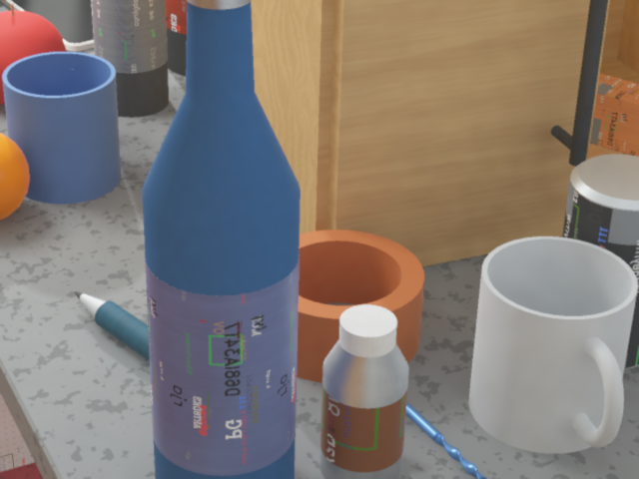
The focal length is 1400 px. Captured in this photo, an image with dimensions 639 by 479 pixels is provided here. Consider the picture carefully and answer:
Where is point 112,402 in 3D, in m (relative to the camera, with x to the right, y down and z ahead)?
(-0.123, 0.097, 0.830)

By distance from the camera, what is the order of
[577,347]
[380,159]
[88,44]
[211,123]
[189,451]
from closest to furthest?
[211,123] → [189,451] → [577,347] → [380,159] → [88,44]

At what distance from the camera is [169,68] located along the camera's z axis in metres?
1.242

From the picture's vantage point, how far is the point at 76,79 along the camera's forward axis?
3.495 ft

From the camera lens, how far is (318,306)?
2.746 feet

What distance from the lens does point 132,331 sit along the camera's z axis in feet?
2.841

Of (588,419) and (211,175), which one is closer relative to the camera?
(211,175)

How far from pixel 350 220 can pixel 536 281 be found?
142 millimetres

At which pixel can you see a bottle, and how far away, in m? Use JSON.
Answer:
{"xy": [363, 398], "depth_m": 0.733}

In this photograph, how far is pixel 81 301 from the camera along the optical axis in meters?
0.906

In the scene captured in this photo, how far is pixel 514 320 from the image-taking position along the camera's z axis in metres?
0.766

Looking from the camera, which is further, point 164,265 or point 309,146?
point 309,146

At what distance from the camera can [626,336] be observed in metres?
0.783

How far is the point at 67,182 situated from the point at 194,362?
37.8cm

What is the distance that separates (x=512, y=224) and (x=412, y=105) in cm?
13.4

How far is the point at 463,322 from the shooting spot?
912mm

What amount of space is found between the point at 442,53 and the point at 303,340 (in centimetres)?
20.3

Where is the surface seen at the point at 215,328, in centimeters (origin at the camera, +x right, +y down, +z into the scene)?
(-5.0, 4.3, 66.9)
